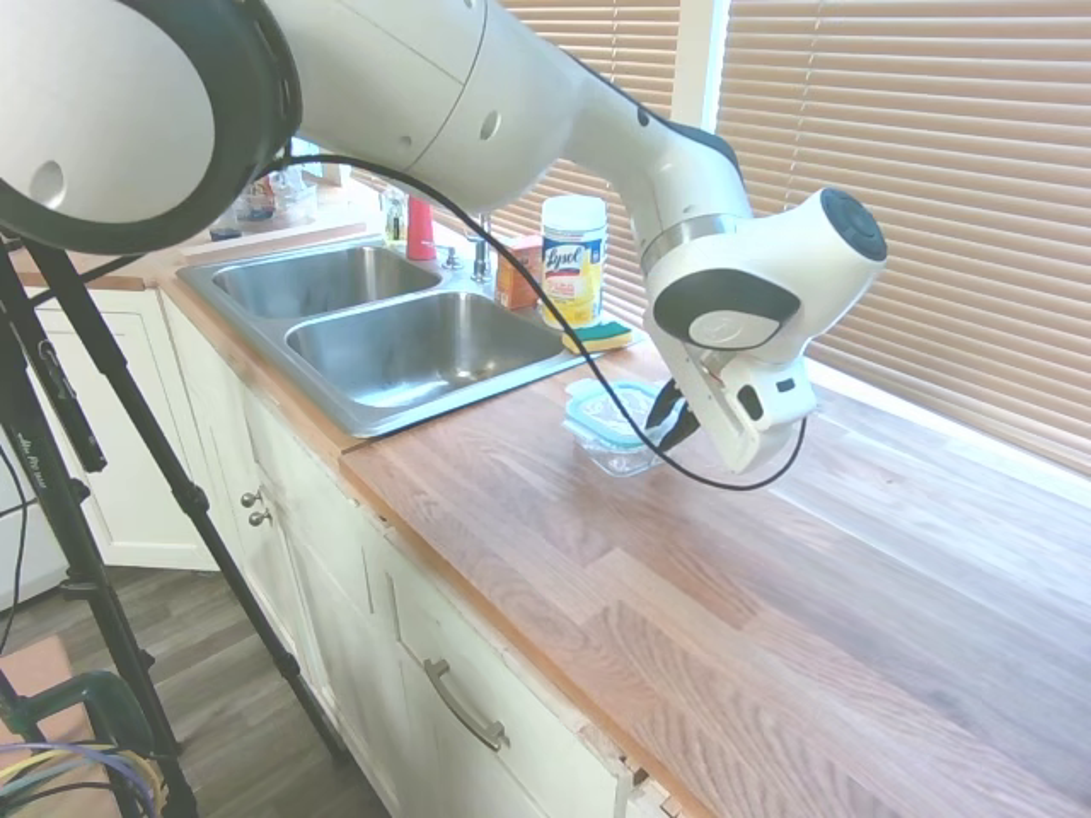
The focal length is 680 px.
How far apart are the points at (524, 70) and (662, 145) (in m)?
0.209
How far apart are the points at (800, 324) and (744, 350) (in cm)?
4.9
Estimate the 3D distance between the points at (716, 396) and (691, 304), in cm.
18.6
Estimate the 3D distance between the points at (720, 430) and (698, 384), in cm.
5.1
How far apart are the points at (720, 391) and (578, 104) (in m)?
0.343
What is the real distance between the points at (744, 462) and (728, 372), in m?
0.092
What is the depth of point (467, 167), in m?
0.344
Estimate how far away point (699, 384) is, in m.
0.663
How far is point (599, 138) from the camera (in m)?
0.484
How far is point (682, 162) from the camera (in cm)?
51.9
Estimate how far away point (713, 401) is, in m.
0.651
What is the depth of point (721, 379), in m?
0.601
